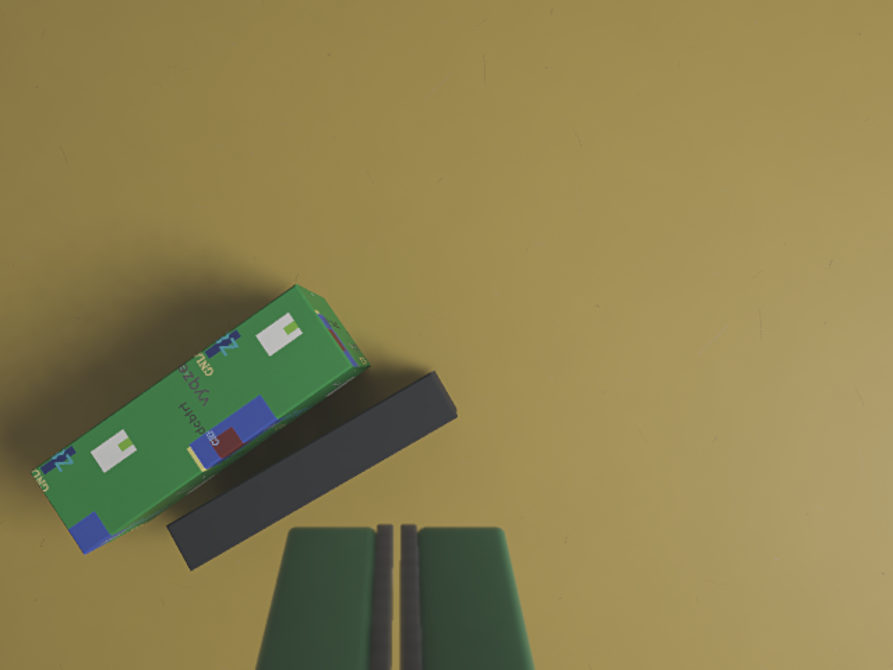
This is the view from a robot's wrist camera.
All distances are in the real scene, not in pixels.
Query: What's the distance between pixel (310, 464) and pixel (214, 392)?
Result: 4.3 cm
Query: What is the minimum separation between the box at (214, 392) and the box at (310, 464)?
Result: 0.8 cm
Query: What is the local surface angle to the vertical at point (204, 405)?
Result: 90 deg
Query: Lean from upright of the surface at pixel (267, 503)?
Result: 90 deg
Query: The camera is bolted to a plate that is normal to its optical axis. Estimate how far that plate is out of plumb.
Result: 88 deg
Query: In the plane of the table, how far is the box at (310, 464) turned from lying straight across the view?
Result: 30 deg
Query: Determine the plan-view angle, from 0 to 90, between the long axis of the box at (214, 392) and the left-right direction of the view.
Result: 35 deg
